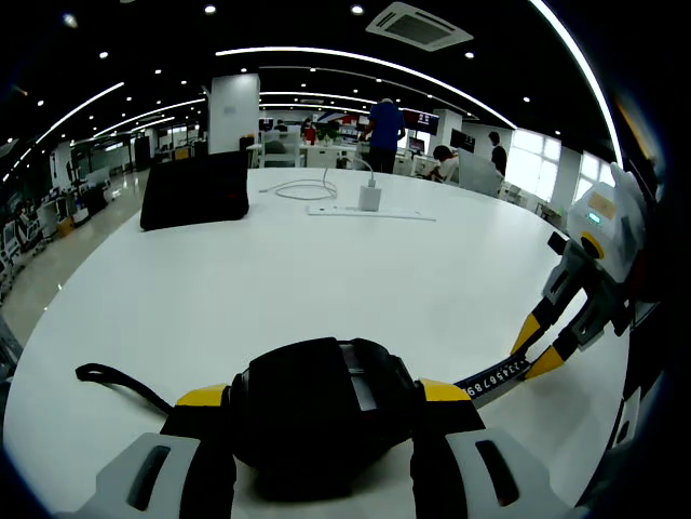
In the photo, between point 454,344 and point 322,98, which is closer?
point 454,344

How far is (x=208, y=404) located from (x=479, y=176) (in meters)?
1.766

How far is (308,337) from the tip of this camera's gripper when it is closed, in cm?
7.6

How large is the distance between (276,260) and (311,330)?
0.123m

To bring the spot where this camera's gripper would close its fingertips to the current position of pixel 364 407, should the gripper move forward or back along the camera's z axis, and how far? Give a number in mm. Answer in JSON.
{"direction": "back", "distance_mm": 52}

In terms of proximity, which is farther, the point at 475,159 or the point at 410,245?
the point at 475,159

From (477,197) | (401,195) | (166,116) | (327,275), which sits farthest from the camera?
(166,116)

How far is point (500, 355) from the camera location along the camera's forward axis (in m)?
0.175

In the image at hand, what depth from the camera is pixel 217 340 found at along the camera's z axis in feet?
0.568

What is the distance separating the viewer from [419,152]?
10.729 ft

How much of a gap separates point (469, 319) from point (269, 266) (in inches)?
9.46

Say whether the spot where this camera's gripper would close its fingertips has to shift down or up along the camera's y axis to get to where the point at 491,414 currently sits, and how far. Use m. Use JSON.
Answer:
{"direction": "down", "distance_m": 0.053}

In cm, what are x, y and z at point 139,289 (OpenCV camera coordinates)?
(-23.3, 1.8, 20.7)

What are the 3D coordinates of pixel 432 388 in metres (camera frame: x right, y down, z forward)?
(0.045, 0.050, 0.086)

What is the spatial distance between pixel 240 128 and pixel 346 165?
3323 mm

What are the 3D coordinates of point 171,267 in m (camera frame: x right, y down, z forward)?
(-0.211, -0.009, 0.250)

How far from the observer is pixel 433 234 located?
16.17 inches

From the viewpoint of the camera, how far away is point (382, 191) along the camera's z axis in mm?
655

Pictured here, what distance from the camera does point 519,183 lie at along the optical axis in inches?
152.84

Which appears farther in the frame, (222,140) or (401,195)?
(222,140)

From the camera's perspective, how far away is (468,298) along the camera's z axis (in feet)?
0.817

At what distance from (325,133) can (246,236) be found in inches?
142.60

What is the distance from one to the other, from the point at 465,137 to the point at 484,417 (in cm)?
497.0

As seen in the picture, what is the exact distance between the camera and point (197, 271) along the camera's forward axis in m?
0.249

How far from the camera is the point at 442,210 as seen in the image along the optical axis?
0.578m

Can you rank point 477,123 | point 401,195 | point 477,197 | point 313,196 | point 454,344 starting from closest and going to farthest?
1. point 454,344
2. point 313,196
3. point 401,195
4. point 477,197
5. point 477,123

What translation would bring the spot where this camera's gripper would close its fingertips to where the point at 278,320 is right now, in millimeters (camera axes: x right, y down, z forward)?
(-52, -17, 85)
